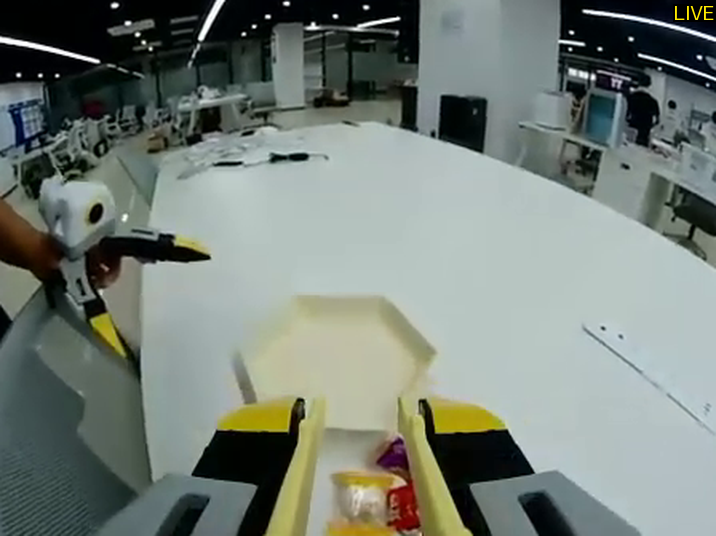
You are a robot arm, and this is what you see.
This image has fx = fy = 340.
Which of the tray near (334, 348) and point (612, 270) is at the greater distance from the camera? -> I'd go with point (612, 270).
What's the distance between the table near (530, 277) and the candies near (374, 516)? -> About 18.5 inches.
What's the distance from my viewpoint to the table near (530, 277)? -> I'd estimate 21.2 inches.
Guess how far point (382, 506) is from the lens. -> Somewhere near 9.1 inches.
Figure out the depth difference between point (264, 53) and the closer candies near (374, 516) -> Looks like 203.5 inches.
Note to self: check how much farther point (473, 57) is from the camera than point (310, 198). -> 61.1 inches more distance.
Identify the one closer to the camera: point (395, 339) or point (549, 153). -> Point (395, 339) is nearer the lens.
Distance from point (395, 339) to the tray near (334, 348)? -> The distance is about 3.0 inches.
